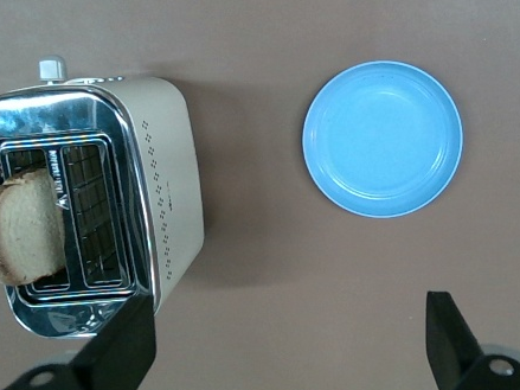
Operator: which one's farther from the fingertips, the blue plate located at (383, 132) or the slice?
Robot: the blue plate
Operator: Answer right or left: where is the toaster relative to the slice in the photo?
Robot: right
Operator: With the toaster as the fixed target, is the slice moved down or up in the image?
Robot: up
